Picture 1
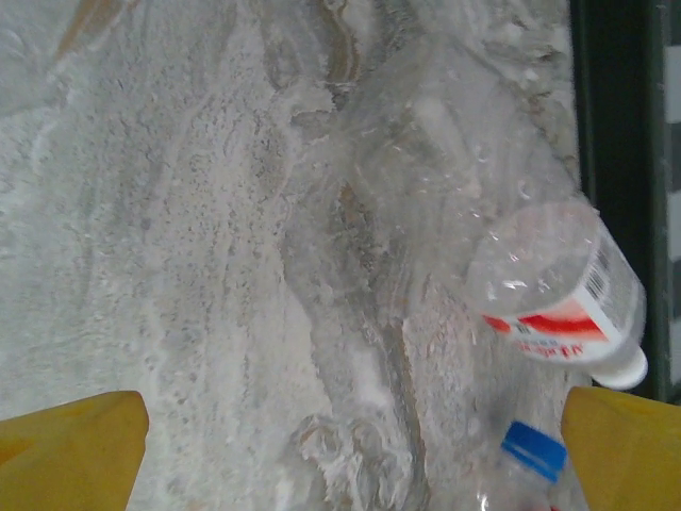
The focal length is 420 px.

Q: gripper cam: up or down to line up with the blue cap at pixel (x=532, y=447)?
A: down
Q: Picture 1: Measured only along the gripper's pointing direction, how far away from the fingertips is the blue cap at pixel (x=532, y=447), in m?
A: 0.081 metres
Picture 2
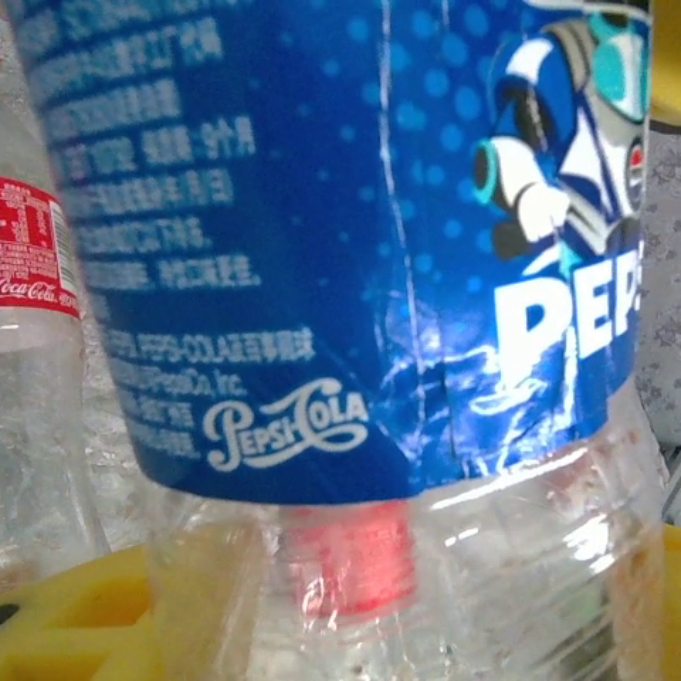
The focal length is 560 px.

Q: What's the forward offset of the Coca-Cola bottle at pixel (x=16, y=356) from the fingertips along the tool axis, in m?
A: 0.130 metres
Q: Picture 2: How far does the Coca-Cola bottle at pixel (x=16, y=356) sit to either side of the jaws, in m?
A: left by 0.168 metres
